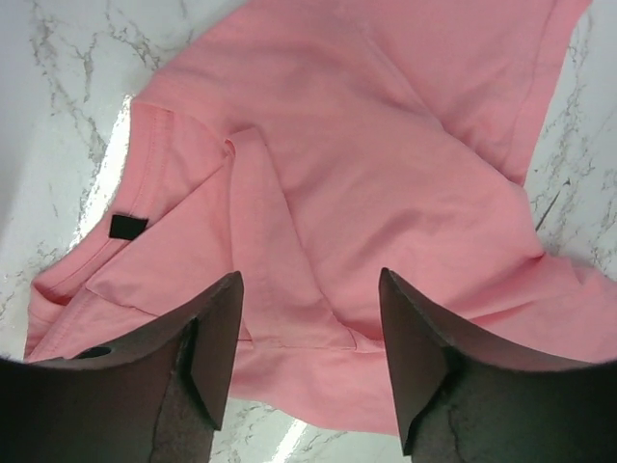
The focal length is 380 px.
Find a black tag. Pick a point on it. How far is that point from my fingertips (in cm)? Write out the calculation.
Where the fingertips would meet: at (309, 280), depth: about 14.9 cm
Black tag: at (125, 227), depth: about 24.4 cm
Ahead = object depth - fingertip depth = 24.4 - 14.9 = 9.5 cm
Right of the fingertips: about -12.1 cm
Down from the fingertips: about -2.2 cm
Distance = sqrt(ahead^2 + right^2 + down^2) = sqrt(9.5^2 + (-12.1)^2 + (-2.2)^2) = 15.5 cm
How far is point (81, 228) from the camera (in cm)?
24.2
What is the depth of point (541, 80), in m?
0.278
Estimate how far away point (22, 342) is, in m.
0.260
